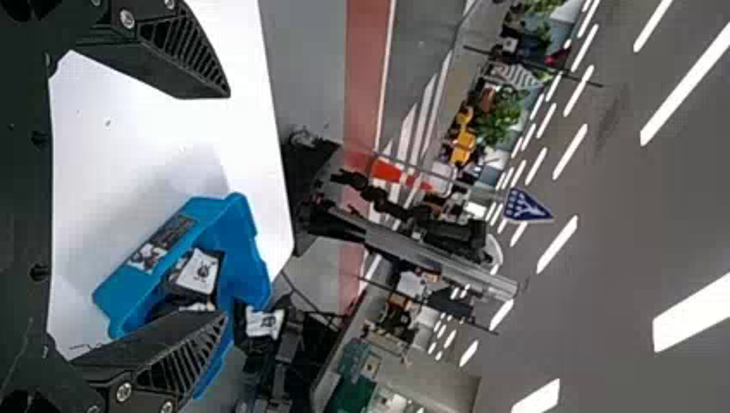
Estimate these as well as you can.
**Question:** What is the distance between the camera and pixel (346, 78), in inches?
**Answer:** It's about 113.0 in away.

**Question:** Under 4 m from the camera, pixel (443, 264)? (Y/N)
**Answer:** Y

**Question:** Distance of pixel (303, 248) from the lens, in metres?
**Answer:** I'd say 2.246 m.

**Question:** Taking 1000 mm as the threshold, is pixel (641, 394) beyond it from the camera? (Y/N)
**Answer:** Y

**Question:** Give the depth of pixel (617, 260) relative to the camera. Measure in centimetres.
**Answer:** The camera is 366.7 cm from pixel (617, 260).

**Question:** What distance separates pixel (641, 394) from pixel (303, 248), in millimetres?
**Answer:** About 2535 mm.

